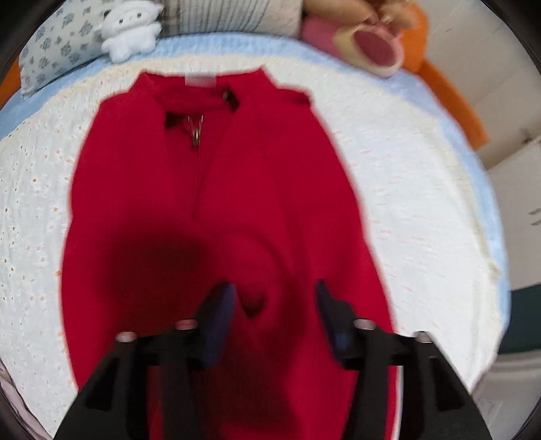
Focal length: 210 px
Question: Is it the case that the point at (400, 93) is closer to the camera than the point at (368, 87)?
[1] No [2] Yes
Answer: [1] No

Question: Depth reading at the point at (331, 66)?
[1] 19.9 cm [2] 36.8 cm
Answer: [2] 36.8 cm

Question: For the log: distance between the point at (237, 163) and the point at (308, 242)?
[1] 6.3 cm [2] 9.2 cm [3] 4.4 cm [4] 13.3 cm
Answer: [2] 9.2 cm

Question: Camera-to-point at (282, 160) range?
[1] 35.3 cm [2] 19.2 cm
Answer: [2] 19.2 cm

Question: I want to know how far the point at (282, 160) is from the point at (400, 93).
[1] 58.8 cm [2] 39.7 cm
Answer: [1] 58.8 cm

